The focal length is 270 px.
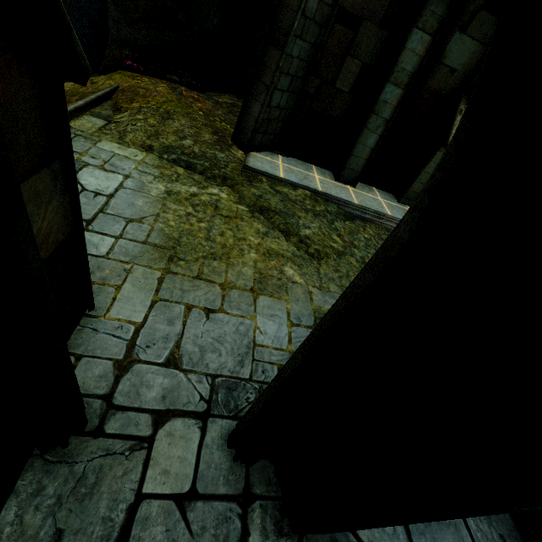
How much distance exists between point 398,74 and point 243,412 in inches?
320

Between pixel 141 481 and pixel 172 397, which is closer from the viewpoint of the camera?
pixel 141 481

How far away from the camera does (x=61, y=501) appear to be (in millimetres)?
2080

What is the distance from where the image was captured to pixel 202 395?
9.69 feet

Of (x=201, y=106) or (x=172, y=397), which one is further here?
(x=201, y=106)

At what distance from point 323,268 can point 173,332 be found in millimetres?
3137

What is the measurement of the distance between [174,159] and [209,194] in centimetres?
135

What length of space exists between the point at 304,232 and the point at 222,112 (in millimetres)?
5553

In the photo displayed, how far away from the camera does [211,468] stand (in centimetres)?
254

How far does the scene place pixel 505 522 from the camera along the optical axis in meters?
3.12

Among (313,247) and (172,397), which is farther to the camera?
(313,247)

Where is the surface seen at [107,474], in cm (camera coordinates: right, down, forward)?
(-137, 171, 227)

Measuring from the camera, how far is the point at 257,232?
544cm

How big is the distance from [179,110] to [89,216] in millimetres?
5046

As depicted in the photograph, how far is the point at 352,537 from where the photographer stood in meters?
2.55

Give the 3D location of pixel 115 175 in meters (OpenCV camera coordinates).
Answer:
(-2.95, -1.81, 5.14)

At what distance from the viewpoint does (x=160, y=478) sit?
2.37m

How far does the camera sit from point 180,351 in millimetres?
3213

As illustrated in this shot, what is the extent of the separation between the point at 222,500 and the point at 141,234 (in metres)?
3.63

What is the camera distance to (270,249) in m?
5.21

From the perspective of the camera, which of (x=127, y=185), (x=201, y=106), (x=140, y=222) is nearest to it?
(x=140, y=222)

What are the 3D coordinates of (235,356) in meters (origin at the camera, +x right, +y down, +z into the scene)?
(-0.45, 1.08, 3.41)

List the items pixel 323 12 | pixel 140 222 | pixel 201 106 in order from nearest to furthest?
pixel 140 222
pixel 323 12
pixel 201 106
